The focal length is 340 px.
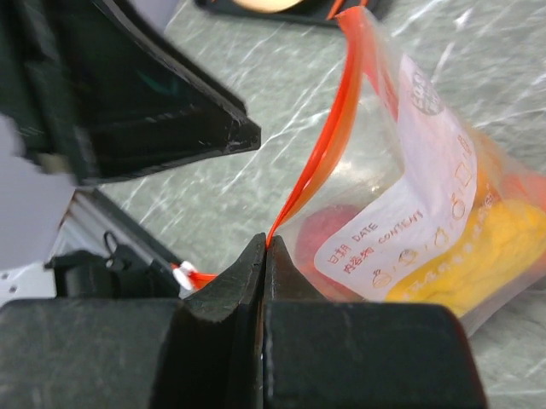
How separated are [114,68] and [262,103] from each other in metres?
0.36

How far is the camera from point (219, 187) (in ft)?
1.59

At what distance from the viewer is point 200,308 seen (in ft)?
0.24

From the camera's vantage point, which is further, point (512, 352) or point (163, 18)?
point (163, 18)

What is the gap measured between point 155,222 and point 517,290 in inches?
18.85

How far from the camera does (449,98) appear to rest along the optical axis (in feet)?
1.15

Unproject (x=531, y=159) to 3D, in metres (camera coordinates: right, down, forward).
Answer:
(0.230, -0.039, 0.303)

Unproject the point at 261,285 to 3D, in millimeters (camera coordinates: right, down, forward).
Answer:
(-5, 24, 98)

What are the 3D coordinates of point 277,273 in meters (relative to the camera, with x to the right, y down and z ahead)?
(-0.001, 0.021, 0.099)

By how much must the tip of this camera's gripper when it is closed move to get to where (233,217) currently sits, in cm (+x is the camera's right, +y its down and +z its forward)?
(-5.8, 0.2, 31.3)

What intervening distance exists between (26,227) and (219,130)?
65.0 centimetres

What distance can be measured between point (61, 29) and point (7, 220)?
63.8 centimetres

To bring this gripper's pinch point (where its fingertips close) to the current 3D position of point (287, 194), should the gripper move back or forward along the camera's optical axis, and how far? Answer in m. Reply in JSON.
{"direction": "forward", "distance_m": 0.276}

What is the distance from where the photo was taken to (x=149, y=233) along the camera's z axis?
0.54 meters

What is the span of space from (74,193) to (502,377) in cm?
73.7

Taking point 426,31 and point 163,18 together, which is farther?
point 163,18

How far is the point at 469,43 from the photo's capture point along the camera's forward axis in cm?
34.9

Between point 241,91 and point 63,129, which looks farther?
point 241,91

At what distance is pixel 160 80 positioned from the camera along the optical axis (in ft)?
0.46

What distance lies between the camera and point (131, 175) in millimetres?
148

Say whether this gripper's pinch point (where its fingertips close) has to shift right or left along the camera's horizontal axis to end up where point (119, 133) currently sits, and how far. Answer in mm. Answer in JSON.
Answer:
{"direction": "left", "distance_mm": 63}

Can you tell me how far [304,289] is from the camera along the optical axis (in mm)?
87

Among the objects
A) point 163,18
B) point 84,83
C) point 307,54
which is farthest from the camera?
point 163,18

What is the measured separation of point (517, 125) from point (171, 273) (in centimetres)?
46.6

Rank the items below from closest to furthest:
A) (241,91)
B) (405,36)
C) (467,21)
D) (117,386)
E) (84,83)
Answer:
1. (117,386)
2. (84,83)
3. (467,21)
4. (405,36)
5. (241,91)

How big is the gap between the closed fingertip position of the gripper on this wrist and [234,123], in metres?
0.06

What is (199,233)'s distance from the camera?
19.21 inches
